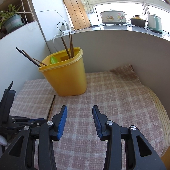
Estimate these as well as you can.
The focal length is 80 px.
Give me the range from the camera to point (107, 77). A rough figure will do.
0.31 meters

Please tell me the depth of point (140, 77) as seen from the camera. A rough figure will do.
0.27 meters

Point (140, 77) is how far from the yellow container at (67, 79)? A rough figure will do.
0.28 meters

